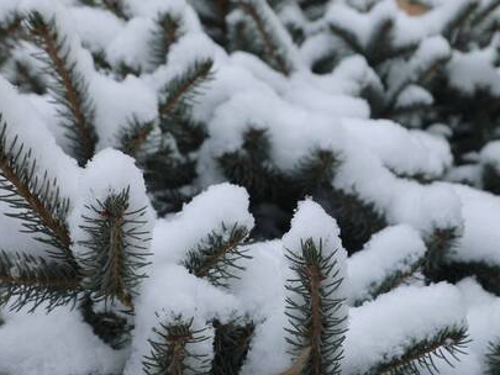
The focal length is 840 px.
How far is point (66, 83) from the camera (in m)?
0.568
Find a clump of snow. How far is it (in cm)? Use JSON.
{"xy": [106, 185], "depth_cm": 42.8}
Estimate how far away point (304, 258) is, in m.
0.429
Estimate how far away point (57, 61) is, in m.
0.553
